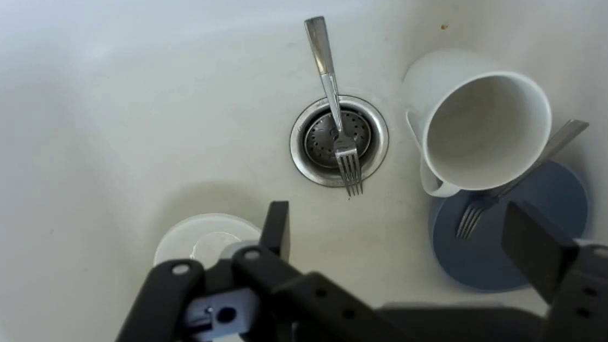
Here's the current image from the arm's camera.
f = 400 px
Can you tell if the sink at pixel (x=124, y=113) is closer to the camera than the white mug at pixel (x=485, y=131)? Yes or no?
no
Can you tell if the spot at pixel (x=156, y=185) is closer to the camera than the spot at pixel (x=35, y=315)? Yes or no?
no
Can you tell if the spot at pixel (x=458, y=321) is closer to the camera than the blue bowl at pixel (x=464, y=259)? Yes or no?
yes
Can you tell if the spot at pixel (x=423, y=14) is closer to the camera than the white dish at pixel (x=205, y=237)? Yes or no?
yes
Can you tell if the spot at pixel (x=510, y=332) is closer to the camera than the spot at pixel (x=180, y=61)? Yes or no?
yes
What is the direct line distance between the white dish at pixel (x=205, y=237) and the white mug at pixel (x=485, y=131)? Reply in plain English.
The white dish at pixel (x=205, y=237) and the white mug at pixel (x=485, y=131) are 31.7 centimeters apart.
